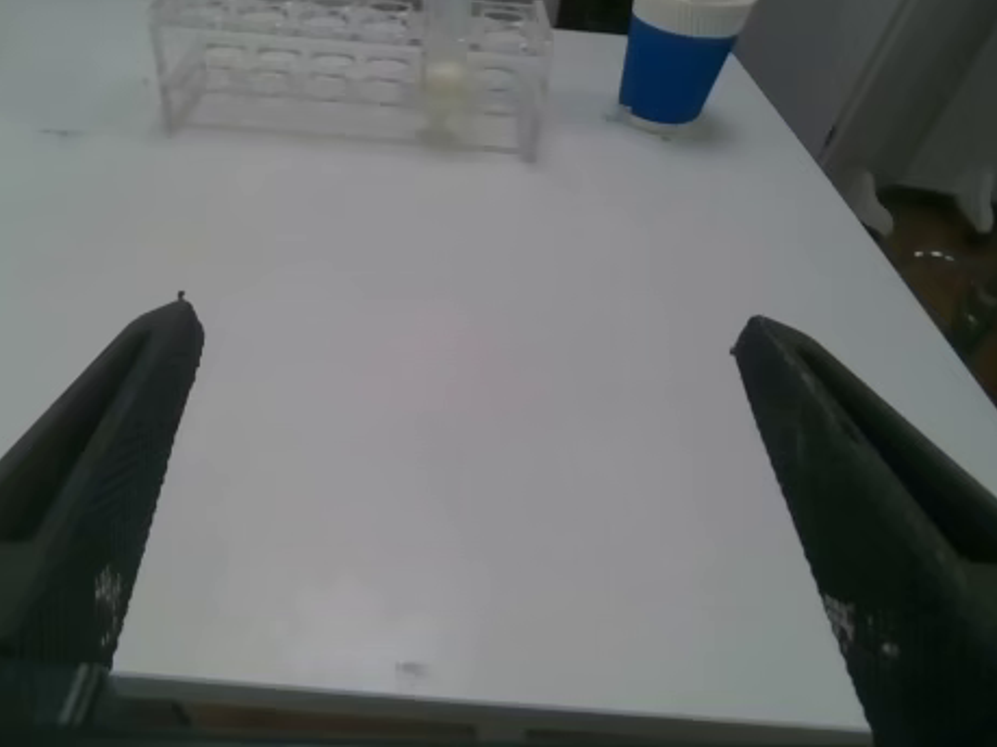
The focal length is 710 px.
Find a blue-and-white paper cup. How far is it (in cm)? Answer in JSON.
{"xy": [691, 5], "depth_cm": 42.8}
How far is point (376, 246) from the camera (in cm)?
37.4
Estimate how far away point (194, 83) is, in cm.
45.4
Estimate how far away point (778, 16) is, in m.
1.38
